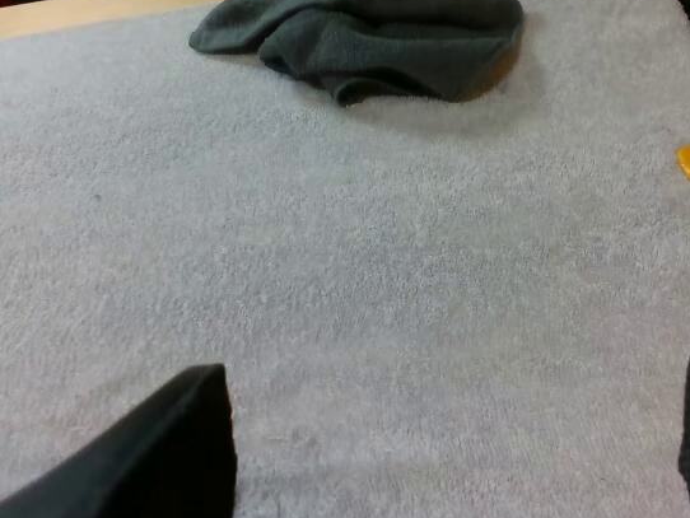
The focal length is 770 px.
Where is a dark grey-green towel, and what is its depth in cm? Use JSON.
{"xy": [352, 37], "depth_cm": 52.0}
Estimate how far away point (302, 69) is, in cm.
53.8
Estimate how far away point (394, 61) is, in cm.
50.9
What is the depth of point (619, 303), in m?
0.397
